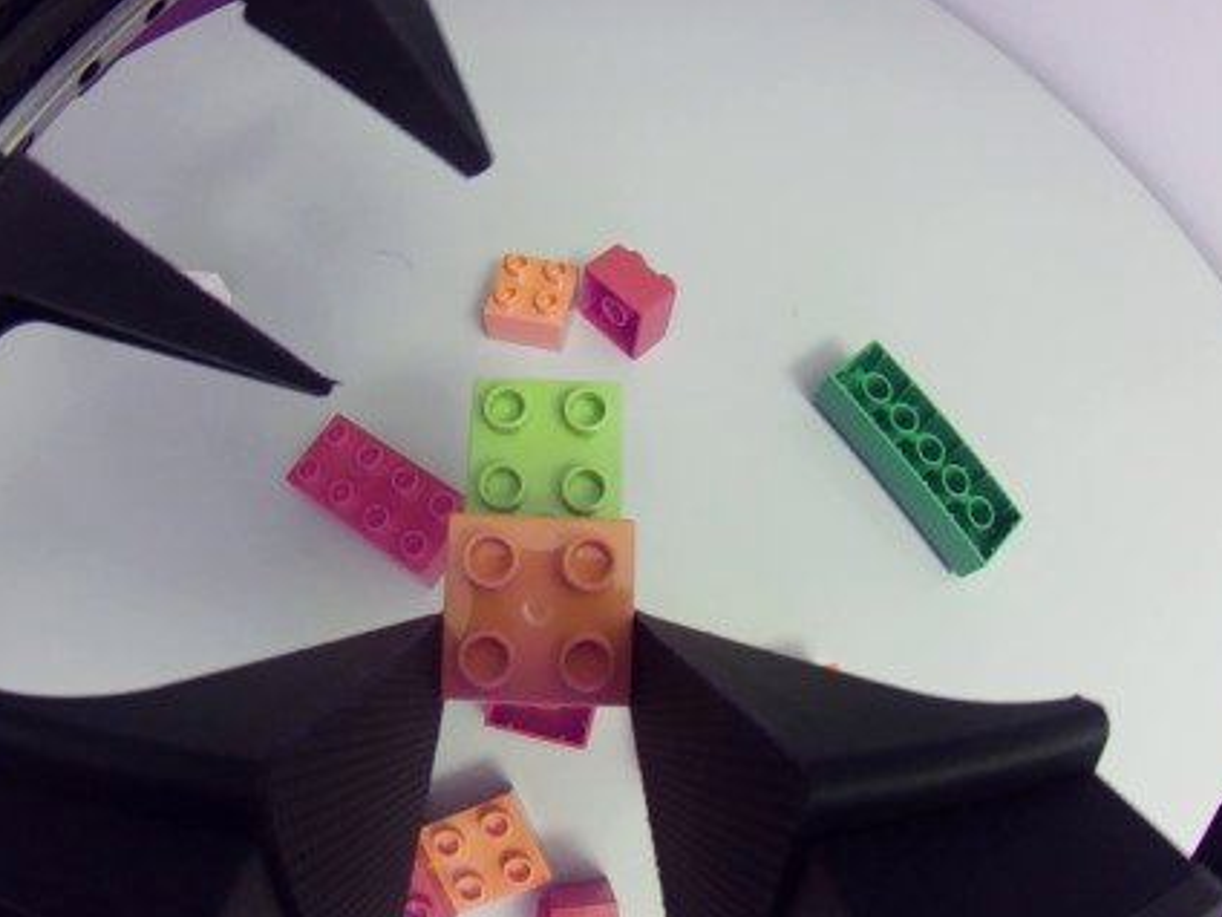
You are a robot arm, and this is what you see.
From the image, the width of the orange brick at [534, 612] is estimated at 32 mm.
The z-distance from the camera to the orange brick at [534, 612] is 107 mm.
